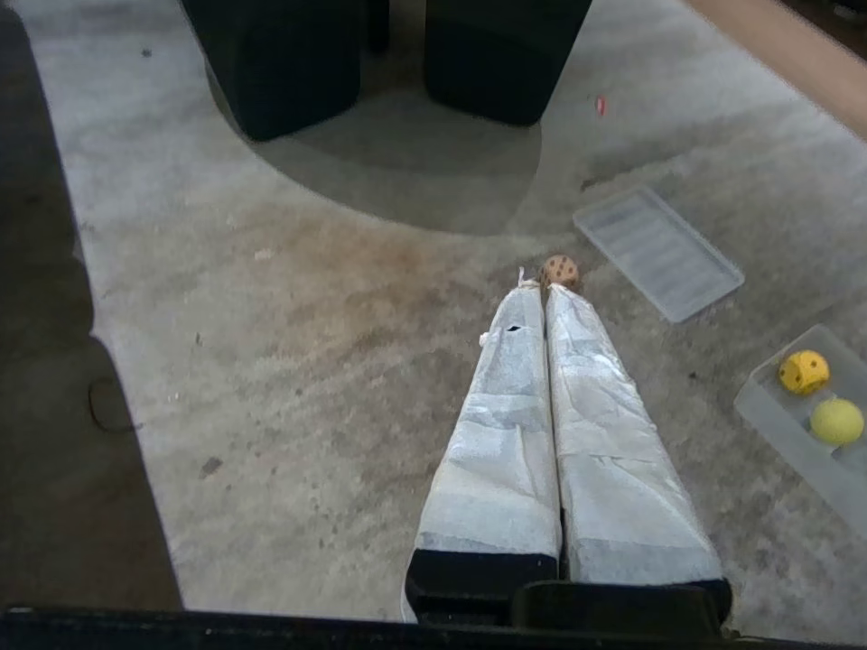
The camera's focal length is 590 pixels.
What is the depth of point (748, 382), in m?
0.84
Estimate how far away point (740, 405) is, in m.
0.87
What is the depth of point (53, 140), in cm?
100.0
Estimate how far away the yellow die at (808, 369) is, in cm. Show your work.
Real span: about 7.0 cm
Opposite edges: (782, 384), (825, 360)
Span in pixels = sqrt((825 - 782)^2 + (384 - 360)^2) = 49 px
Depth = focal length * real span / span in pixels = 590 * 7.0 / 49 = 84.3 cm
